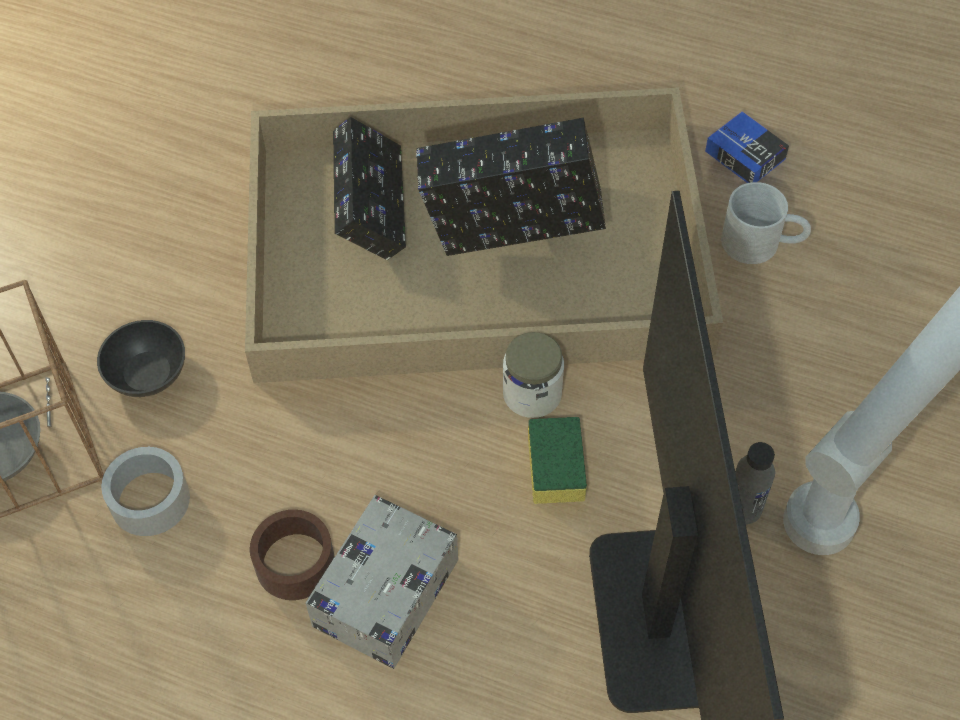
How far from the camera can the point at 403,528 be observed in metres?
1.663

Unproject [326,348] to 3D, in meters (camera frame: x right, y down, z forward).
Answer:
(-0.192, -0.014, 1.799)

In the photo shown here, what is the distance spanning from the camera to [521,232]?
1867 millimetres

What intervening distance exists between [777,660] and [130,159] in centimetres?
112.9

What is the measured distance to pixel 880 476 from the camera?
1.776 m

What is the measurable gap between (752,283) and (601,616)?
53.0 centimetres

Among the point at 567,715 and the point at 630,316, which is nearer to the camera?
the point at 567,715

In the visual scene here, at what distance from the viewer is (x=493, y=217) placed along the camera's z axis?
6.019ft

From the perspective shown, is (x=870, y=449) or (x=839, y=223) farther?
(x=839, y=223)

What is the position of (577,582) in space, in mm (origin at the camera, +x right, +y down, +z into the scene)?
(115, 263, 1703)

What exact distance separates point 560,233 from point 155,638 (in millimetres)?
715

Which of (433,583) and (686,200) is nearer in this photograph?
(433,583)

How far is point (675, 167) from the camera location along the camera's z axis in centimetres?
202.6

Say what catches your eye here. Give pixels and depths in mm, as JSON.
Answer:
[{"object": "box", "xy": [368, 189], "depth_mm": 1931}]

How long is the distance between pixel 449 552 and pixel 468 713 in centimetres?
18.2

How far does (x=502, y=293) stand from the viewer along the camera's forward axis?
6.316ft

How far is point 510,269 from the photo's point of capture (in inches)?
76.63

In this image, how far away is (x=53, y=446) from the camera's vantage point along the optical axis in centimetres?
180.9
